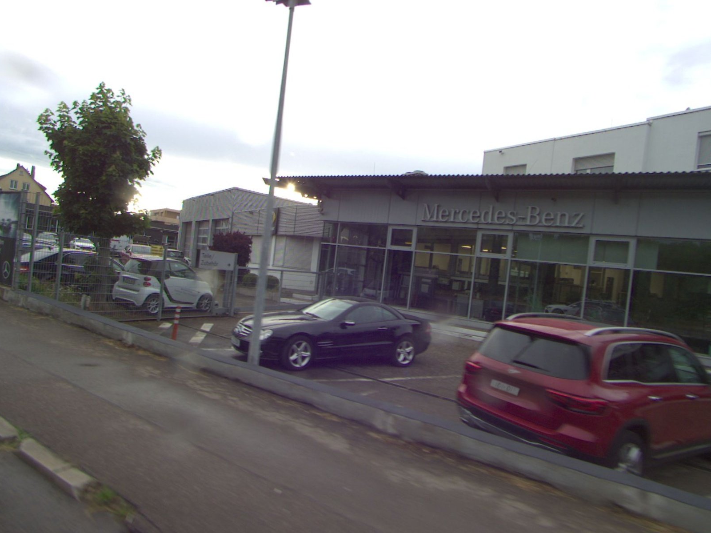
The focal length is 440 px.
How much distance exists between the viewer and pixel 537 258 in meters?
15.5

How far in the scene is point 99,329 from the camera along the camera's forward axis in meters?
6.46

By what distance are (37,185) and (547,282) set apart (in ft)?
286

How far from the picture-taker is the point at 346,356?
339 inches

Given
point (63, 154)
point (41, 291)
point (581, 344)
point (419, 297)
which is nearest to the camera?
point (581, 344)

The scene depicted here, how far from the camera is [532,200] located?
15210mm

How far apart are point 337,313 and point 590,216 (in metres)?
9.25

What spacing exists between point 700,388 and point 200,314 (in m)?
11.7

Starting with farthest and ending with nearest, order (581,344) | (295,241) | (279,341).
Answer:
(295,241)
(279,341)
(581,344)

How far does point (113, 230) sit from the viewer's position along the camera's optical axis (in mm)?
11487

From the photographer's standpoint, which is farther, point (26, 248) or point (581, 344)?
point (26, 248)

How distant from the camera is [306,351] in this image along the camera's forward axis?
26.7 feet

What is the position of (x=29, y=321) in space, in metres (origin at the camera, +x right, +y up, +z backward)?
(-5.24, -0.85, -6.85)

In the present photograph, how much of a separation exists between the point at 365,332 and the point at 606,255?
9.72 meters

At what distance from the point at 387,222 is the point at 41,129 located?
38.1 ft

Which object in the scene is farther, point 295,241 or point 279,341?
point 295,241

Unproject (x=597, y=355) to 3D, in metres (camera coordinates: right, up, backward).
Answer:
(2.42, -0.87, -4.47)

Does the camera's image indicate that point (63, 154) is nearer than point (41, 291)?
No

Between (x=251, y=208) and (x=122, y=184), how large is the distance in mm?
24290

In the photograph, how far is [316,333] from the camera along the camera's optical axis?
26.8ft

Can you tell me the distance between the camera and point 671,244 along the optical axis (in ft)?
47.7

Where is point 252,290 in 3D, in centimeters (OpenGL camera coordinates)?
(-474, -106, -1996)

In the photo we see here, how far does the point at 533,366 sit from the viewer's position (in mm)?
4547
